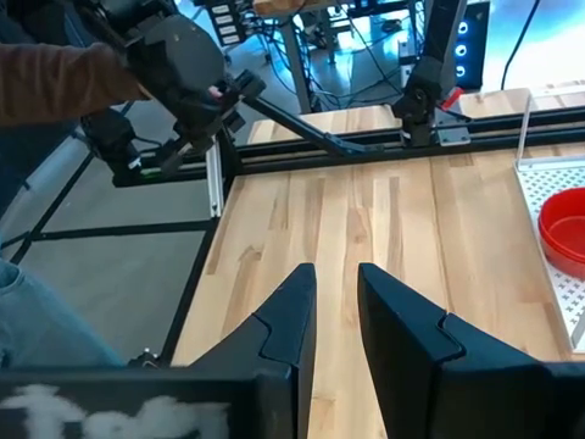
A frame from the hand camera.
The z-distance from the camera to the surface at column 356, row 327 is 0.515m.
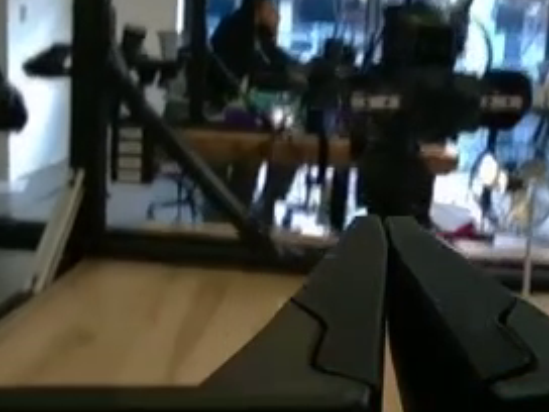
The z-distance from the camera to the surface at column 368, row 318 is 0.073m.
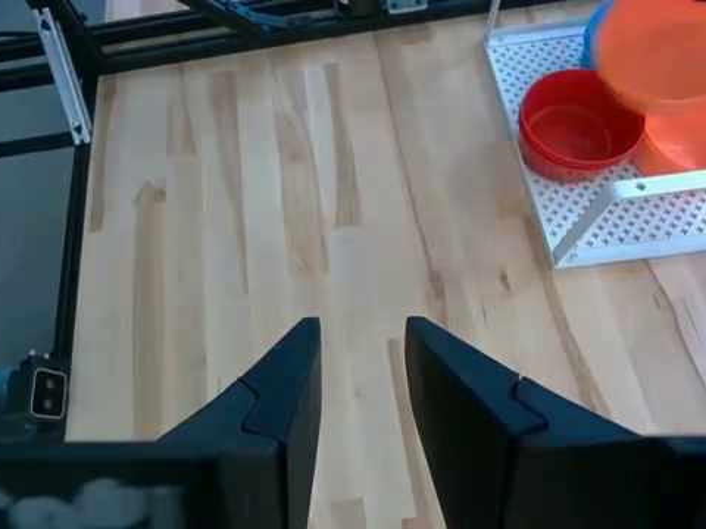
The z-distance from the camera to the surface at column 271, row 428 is 0.061m.
